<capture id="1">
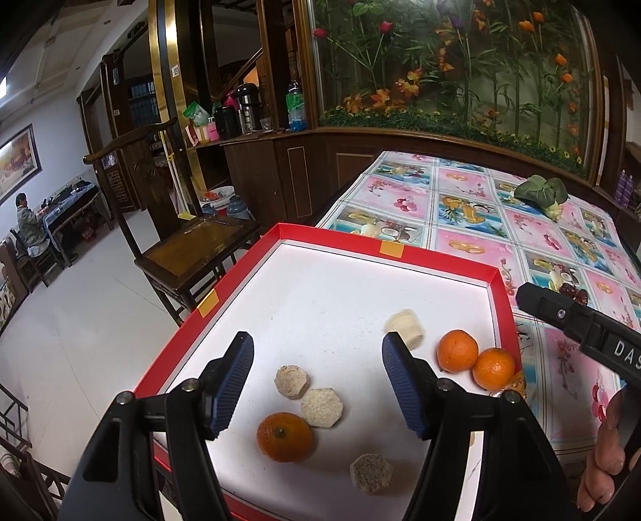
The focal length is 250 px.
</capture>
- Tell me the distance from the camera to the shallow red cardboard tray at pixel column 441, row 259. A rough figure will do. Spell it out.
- nine inches
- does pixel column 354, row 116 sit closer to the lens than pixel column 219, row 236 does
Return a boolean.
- false
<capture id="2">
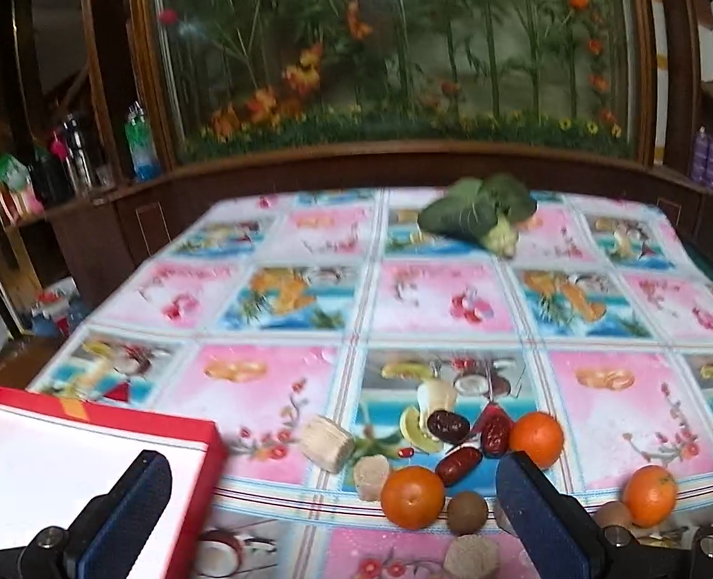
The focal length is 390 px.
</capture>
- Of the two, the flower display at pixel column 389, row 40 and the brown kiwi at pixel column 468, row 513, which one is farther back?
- the flower display
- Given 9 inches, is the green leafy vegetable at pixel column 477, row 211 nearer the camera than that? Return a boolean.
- false
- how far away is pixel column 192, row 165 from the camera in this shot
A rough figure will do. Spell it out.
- fifty-three inches
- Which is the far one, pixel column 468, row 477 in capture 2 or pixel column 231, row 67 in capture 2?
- pixel column 231, row 67 in capture 2
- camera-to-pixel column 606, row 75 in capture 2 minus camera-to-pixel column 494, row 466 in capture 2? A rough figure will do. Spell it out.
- thirty-three inches
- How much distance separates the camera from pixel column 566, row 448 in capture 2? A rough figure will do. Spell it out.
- eight inches
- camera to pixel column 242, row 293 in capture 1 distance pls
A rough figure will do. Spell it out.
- nine inches
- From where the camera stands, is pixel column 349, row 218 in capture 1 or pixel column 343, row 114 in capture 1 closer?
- pixel column 349, row 218 in capture 1
